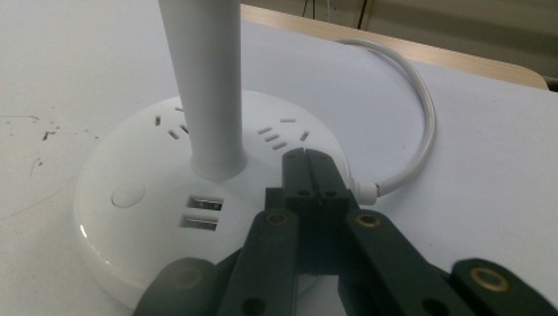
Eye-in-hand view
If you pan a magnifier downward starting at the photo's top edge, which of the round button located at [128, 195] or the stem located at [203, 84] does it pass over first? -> the stem
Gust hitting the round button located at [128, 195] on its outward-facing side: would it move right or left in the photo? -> right
